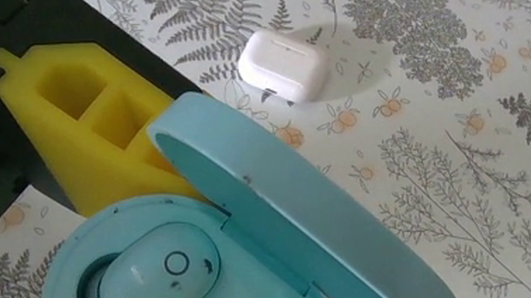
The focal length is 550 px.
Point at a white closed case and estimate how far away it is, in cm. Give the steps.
Position in the image: (283, 65)
Edges: (244, 49), (324, 84)
Size in the image = sqrt((324 - 244)**2 + (84 - 49)**2) = 87 px
Real size ~ 6.0 cm
Distance from the camera = focal length * real size / size in the image = 550 * 6.0 / 87 = 37.9 cm
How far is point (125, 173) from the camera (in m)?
0.107
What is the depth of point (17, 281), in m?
0.323
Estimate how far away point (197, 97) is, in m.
0.081
